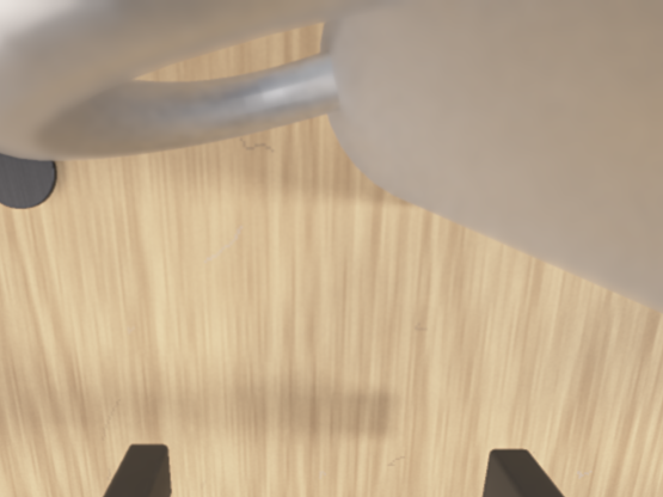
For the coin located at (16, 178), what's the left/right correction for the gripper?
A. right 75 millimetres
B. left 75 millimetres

B

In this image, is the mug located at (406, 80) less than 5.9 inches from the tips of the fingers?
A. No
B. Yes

B

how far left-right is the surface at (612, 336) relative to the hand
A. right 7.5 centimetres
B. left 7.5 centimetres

A

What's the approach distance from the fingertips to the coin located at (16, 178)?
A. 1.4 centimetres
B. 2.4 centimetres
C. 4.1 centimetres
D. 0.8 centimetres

B

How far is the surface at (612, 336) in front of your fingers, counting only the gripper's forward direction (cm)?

2.3 centimetres

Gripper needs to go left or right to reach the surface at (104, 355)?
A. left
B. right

A

